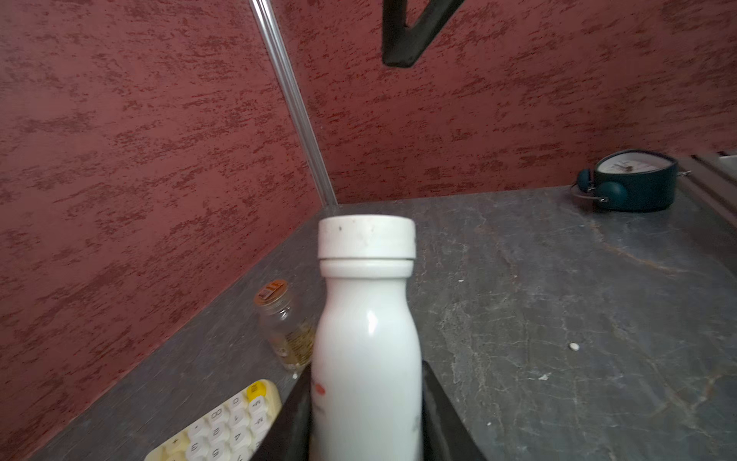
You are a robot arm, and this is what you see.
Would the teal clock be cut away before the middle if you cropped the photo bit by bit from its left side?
No.
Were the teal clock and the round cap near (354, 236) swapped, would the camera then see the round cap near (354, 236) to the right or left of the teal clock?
Right.
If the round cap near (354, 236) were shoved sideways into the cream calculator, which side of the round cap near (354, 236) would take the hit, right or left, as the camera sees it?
Left.
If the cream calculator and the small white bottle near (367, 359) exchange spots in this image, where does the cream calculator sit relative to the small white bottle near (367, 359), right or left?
Right.
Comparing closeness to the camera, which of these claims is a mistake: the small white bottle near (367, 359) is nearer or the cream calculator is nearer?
The cream calculator is nearer.
